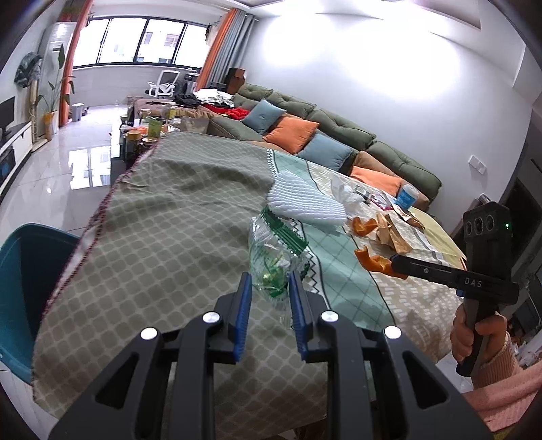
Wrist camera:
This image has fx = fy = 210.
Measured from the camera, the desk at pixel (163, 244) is 15 centimeters away.
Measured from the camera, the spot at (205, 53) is 311 centimeters away.
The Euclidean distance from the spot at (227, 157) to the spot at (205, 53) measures 470 centimeters.
